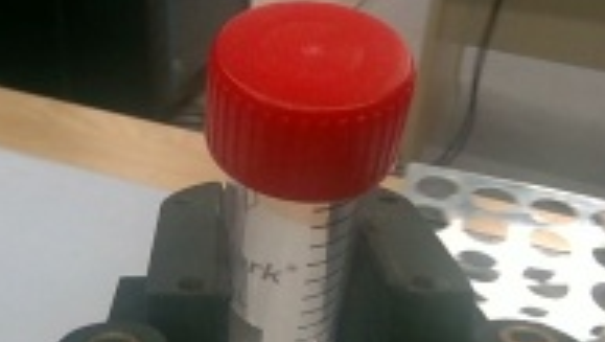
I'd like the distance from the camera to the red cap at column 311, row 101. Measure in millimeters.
The depth is 60 mm.
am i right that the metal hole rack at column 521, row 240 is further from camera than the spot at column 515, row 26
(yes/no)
no
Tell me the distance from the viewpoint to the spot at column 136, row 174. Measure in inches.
About 18.3 in.
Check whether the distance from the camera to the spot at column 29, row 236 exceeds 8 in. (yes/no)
yes
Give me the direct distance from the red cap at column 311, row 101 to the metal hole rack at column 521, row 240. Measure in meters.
It comes to 0.235 m.
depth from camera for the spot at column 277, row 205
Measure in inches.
I'd estimate 2.7 in.
